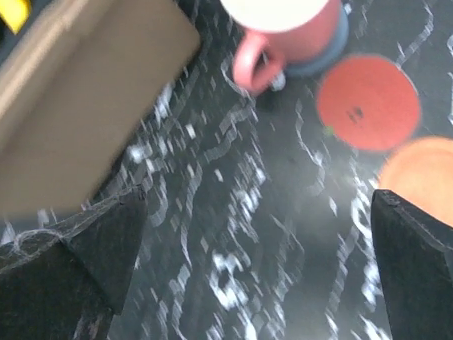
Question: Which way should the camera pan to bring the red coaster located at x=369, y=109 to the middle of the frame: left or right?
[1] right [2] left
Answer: [1]

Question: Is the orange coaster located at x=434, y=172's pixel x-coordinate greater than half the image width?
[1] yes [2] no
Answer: [1]

